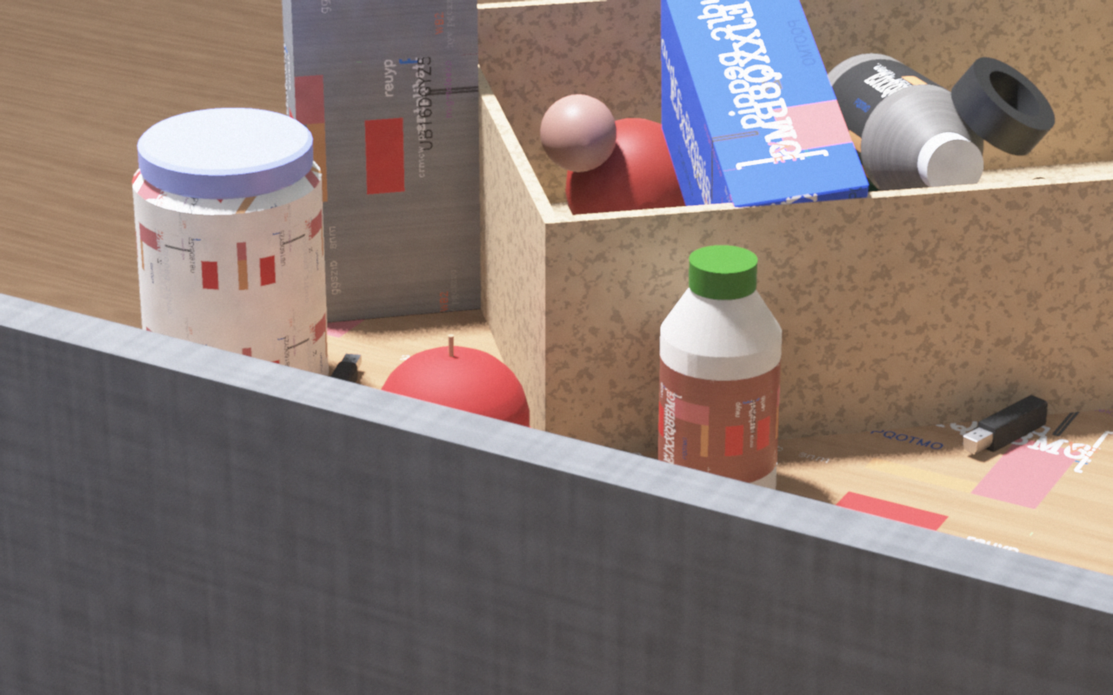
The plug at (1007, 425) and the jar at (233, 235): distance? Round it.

roughly 37 centimetres

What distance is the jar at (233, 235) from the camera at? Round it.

roughly 131 centimetres

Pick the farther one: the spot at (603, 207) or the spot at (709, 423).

the spot at (603, 207)

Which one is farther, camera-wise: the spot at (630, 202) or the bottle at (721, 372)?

the spot at (630, 202)

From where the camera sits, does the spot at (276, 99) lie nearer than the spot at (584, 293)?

no

